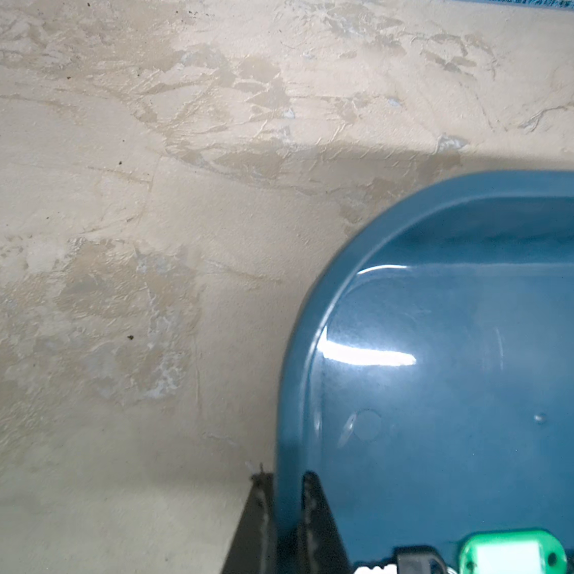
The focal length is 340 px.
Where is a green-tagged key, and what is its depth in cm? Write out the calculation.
Location: (511, 563)
Endpoints: (459, 566), (567, 558)
Size in the image = √((567 - 459)² + (566 - 558)²) = 108 px
Actual size ≈ 4.5 cm
Distance = focal length × actual size / size in the image = 340 × 4.5 / 108 = 14.2 cm
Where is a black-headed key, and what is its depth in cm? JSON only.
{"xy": [414, 573], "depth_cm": 13.3}
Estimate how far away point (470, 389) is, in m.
0.141
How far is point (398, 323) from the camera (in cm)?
13.9
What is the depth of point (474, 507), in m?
0.140
